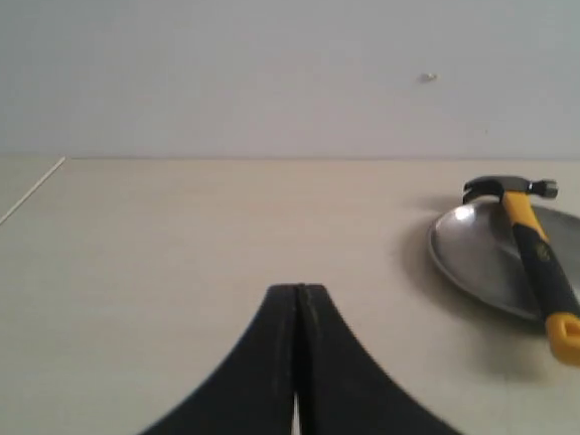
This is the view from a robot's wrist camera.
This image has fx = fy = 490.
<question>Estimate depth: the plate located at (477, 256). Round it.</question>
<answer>20 inches</answer>
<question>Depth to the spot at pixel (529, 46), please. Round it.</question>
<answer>25 inches</answer>
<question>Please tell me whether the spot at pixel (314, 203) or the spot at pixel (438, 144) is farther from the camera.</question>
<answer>the spot at pixel (438, 144)</answer>
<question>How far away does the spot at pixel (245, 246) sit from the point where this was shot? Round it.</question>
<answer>21 inches</answer>
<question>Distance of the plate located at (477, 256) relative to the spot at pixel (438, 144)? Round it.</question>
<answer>10 inches</answer>
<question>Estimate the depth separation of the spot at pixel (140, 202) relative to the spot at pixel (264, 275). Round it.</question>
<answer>5 inches</answer>
